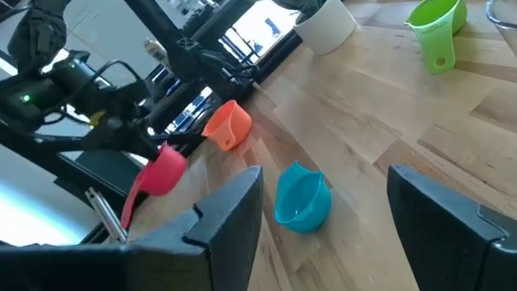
Measured against the claw, the blue bowl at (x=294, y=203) lies left.
To be level with the blue bowl, the gripper must still advance 19 centimetres.
For the fingers to point right at the blue bowl, the wrist-cam view says move down.
